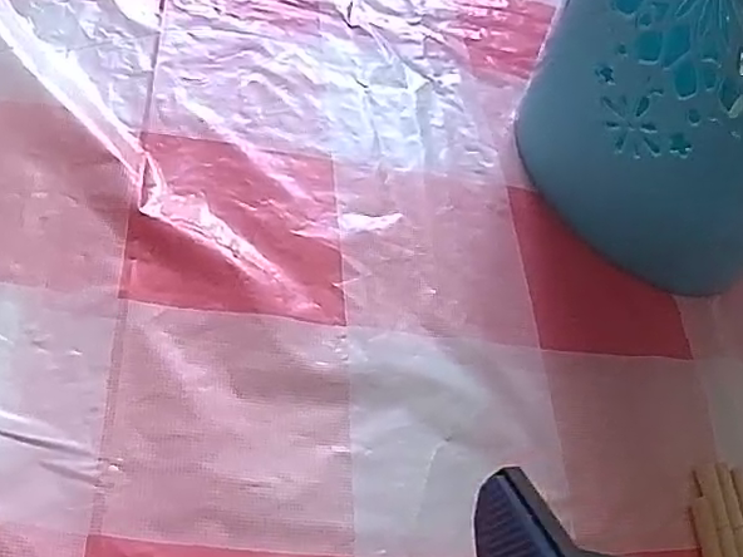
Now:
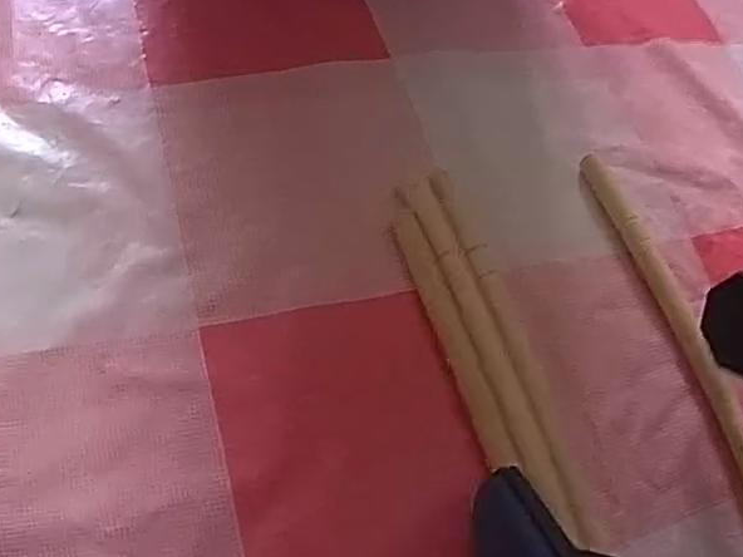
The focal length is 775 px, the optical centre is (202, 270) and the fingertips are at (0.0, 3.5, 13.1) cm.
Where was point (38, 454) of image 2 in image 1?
out of view
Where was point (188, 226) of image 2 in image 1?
[571, 477]
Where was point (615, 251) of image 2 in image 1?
out of view
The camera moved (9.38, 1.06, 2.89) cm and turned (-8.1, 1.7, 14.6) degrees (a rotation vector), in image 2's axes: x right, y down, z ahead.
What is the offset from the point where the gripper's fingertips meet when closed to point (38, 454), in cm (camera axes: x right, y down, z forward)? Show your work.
Match in image 1: out of view, so can't triangulate
Estimated depth ≈ 12.4 cm
Right of the camera ≈ -2.7 cm
Down from the camera ≈ 3.1 cm
From the fingertips = (right, down, depth) − fingertips = (-2.7, 3.1, 12.4) − (0.0, 3.5, 13.1) = (-2.7, -0.4, -0.7) cm
Would closing now pinch that exact spot? maybe
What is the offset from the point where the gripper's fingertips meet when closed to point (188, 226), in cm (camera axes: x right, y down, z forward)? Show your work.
Match in image 1: (571, 477)
Lens distortion: too large to triangulate
Estimated depth ≈ 14.6 cm
Right of the camera = (x − centre x) × depth ÷ focal length = (188 − 202) × 14.6 ÷ 775 = -0.3 cm
Down from the camera = (y − centre y) × depth ÷ focal length = (226 − 270) × 14.6 ÷ 775 = -0.8 cm
From the fingertips = (right, down, depth) − fingertips = (-0.3, -0.8, 14.6) − (0.0, 3.5, 13.1) = (-0.3, -4.3, 1.5) cm
Would closing now pinch that exact spot? no
